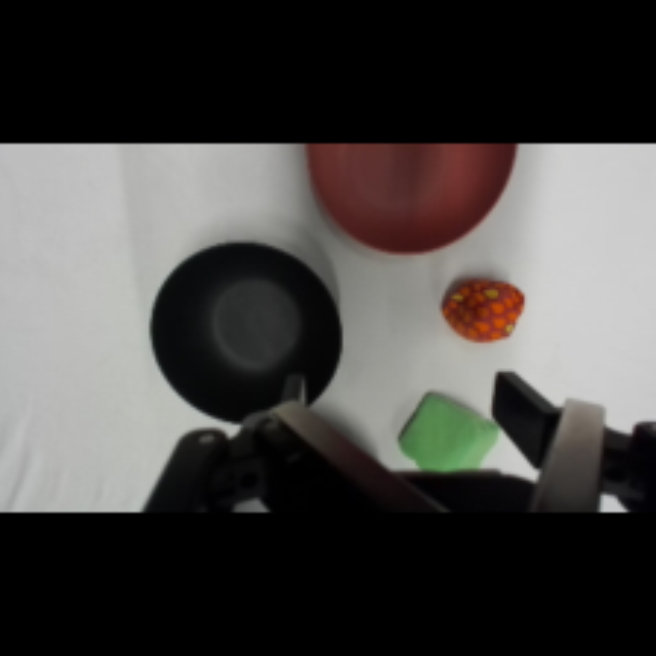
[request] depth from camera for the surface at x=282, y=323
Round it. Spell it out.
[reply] Thirty-eight centimetres
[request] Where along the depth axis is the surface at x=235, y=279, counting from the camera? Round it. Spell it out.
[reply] Thirty-seven centimetres
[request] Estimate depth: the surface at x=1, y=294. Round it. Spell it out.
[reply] Thirty-seven centimetres
